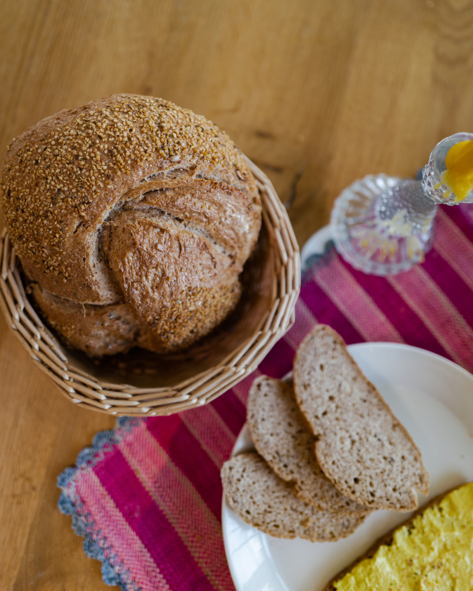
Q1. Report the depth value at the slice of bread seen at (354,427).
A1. 468 millimeters

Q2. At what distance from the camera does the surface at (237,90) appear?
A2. 500 millimeters

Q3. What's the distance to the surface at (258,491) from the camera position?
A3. 459 millimeters

